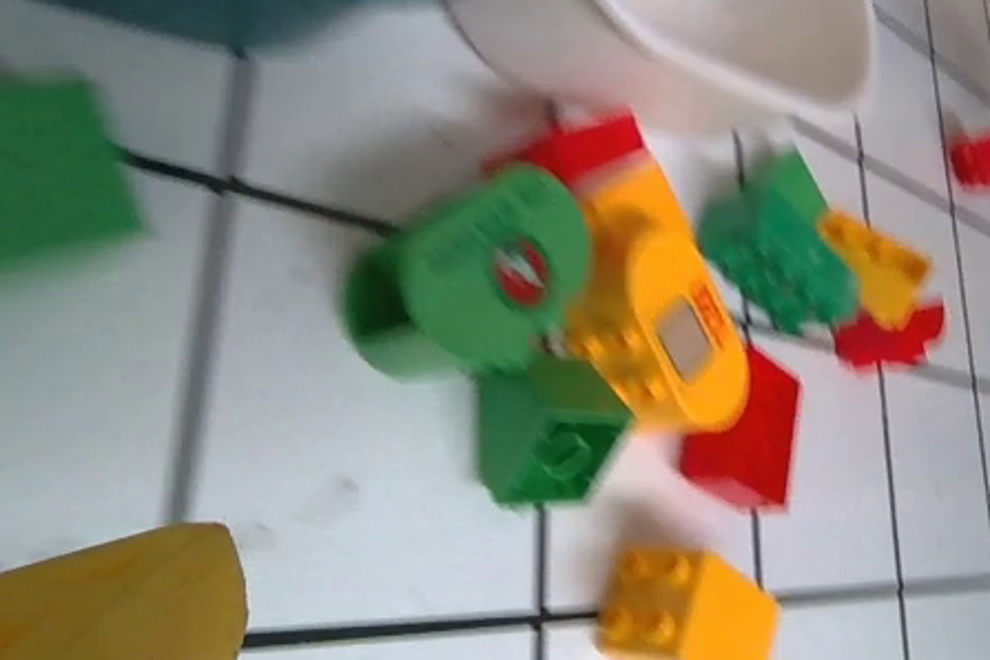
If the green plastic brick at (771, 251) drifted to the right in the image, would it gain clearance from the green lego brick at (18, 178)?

yes

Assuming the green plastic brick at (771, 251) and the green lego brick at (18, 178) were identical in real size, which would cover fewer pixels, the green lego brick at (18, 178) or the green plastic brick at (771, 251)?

the green plastic brick

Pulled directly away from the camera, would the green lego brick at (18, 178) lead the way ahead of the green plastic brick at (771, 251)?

no

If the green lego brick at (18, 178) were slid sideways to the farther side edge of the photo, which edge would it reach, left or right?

right

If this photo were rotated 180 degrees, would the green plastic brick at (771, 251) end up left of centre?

yes

